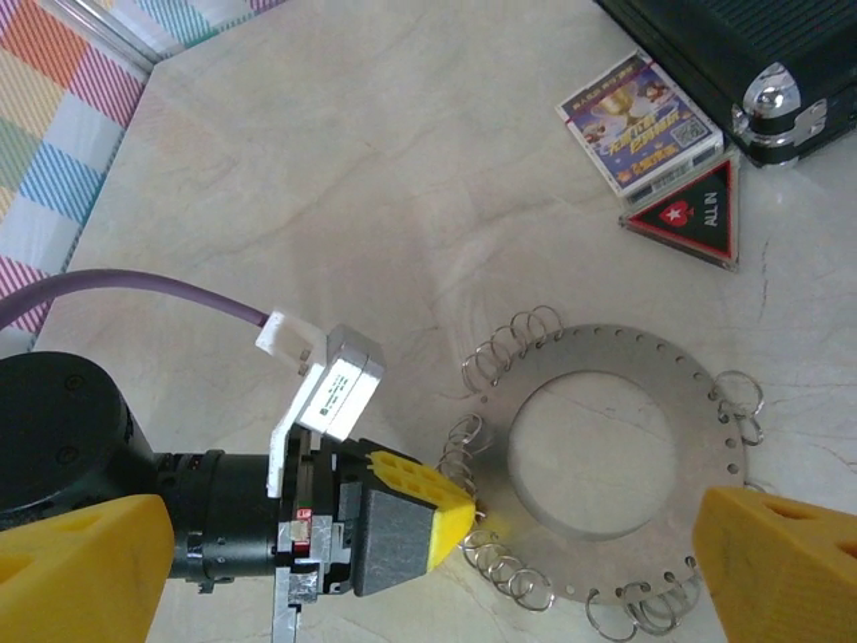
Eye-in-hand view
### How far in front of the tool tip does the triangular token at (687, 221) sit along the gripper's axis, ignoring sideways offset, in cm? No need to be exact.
The triangular token at (687, 221) is 21 centimeters ahead.

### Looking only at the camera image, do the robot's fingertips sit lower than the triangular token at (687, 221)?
Yes.

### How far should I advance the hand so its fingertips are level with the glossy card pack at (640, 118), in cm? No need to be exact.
26 centimeters along the approach axis.

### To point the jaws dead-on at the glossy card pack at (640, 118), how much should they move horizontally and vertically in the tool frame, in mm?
Go 124 millimeters right and 45 millimeters up.

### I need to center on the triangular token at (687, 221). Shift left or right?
The triangular token at (687, 221)? right.

